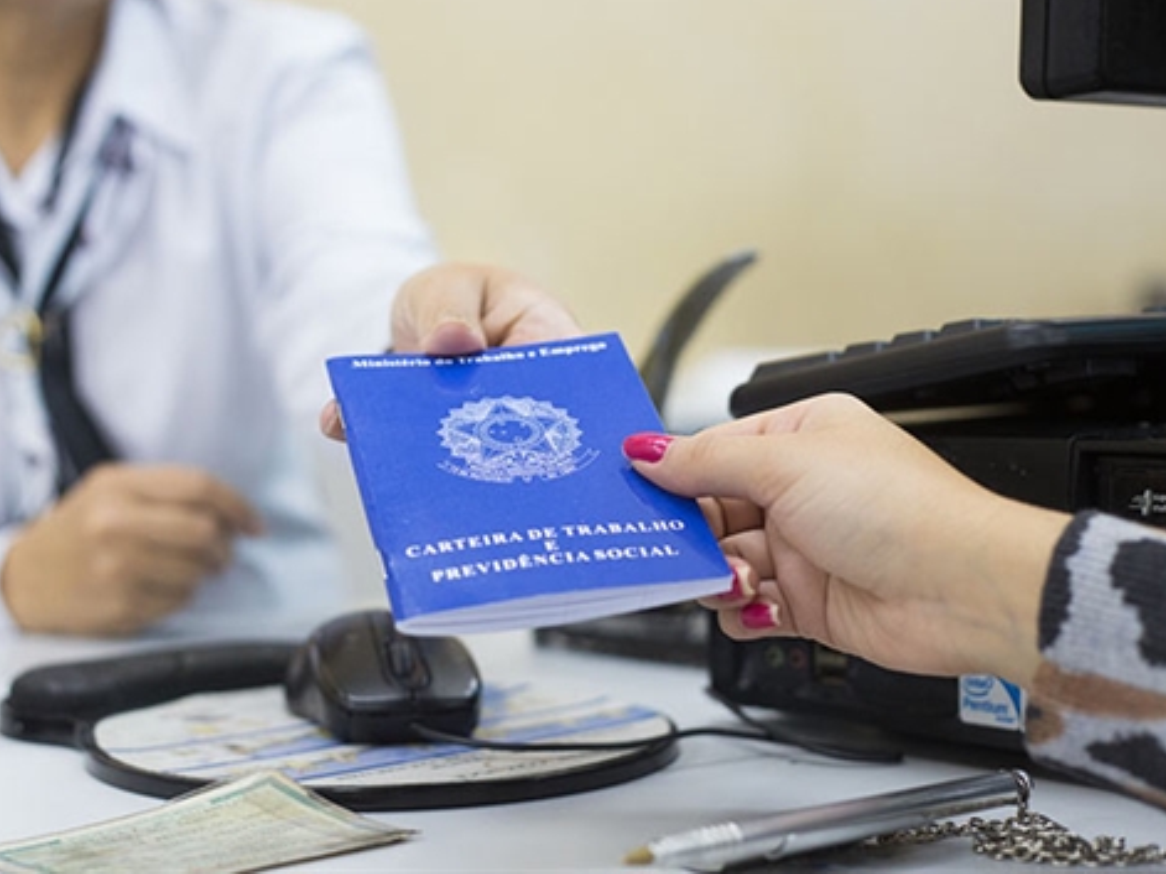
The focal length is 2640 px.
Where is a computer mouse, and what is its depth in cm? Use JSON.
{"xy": [382, 682], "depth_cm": 88.9}
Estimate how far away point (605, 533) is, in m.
0.777
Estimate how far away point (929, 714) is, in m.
0.867
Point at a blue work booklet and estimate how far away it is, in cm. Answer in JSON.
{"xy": [516, 488], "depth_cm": 79.0}
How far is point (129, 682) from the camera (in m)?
0.966
